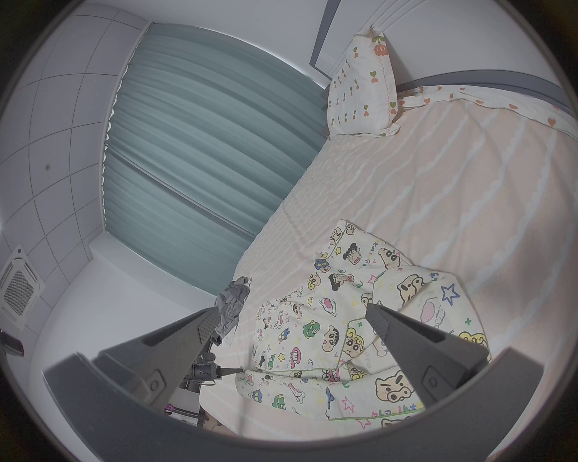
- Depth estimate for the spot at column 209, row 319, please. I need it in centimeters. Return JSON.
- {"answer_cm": 7.8}
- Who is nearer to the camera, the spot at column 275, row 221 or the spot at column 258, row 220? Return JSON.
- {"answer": "spot at column 275, row 221"}
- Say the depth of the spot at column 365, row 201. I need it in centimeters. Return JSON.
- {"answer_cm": 38.2}
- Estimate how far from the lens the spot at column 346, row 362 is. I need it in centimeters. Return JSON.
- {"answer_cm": 19.8}
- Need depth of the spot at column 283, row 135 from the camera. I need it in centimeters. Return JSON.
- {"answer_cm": 129.3}
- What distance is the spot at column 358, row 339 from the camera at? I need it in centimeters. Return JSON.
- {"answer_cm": 20.4}
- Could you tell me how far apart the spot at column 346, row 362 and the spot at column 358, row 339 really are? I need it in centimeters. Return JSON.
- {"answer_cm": 4.7}
